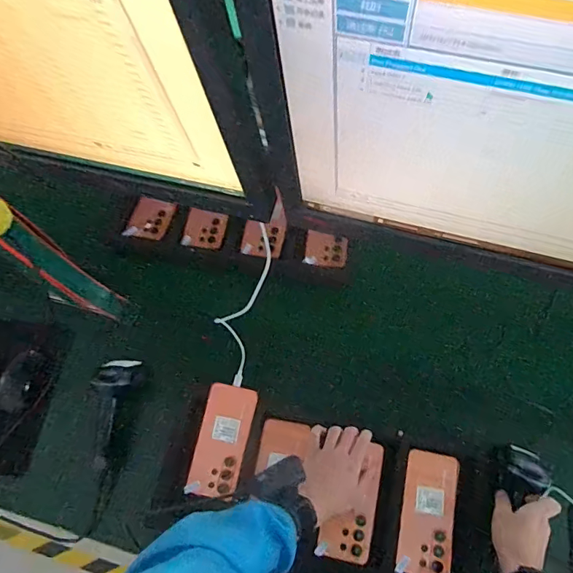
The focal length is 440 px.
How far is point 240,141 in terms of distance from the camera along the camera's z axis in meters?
0.29

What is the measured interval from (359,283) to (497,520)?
0.42m

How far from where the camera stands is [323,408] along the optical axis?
755 millimetres

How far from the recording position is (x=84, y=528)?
66.0 cm

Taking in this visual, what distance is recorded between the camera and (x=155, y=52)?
247 mm

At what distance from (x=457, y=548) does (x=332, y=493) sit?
0.22 m

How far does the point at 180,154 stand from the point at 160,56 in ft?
0.27

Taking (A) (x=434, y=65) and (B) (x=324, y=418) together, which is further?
(B) (x=324, y=418)

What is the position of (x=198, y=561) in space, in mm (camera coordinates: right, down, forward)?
(-83, 266, 416)

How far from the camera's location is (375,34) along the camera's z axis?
0.19 m

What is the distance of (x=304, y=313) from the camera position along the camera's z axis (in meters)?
0.81

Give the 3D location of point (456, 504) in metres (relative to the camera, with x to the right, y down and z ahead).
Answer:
(0.256, 0.327, 0.626)

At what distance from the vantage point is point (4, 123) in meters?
0.34

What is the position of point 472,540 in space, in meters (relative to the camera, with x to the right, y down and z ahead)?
(0.272, 0.370, 0.605)

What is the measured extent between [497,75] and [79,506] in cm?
76.1

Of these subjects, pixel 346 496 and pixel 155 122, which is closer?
pixel 155 122

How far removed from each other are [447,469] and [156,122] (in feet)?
2.01

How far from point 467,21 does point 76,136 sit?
0.28 meters

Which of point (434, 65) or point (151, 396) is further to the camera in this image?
point (151, 396)

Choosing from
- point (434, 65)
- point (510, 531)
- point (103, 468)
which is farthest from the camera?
point (103, 468)

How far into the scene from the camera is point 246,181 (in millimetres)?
329

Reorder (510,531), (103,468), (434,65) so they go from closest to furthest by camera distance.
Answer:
1. (434,65)
2. (510,531)
3. (103,468)

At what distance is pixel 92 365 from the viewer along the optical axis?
75.3cm
